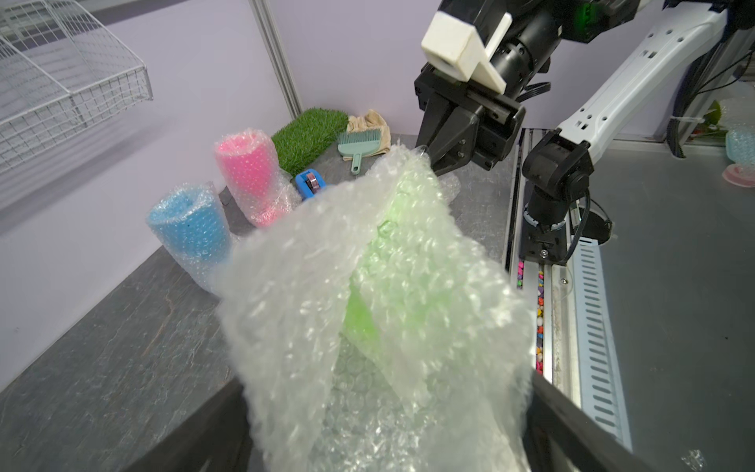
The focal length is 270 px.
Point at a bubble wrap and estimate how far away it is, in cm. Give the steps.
Location: (266, 195)
Edge pixels: (229, 189), (278, 164)
Size in the image = √((278 − 229)² + (189 − 164)²) = 55 px
Real size ≈ 10.1 cm
Depth = focal length × real size ÷ size in the image = 270 × 10.1 ÷ 55 = 49.6 cm
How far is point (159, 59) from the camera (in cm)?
57.0
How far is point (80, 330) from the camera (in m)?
0.474
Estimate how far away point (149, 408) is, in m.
0.370
